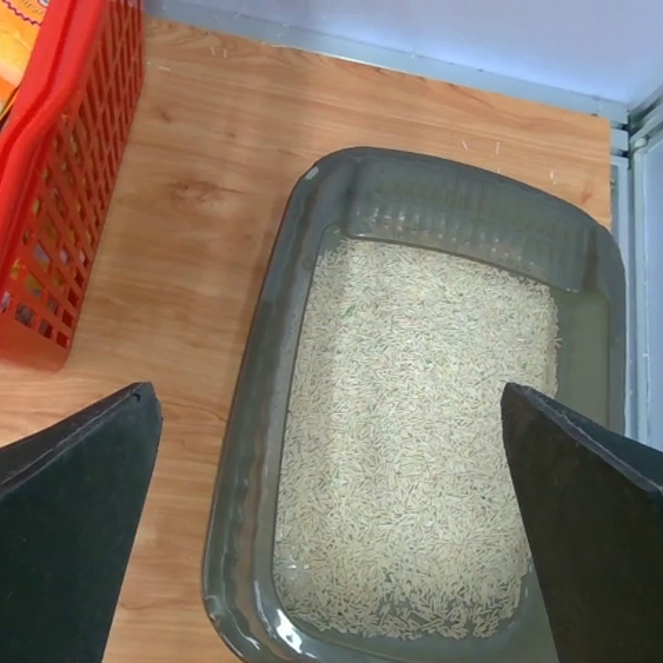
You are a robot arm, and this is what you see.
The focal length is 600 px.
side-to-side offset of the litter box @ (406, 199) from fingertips 5.6 centimeters to the right.
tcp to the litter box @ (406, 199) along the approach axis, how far 25.7 centimeters.
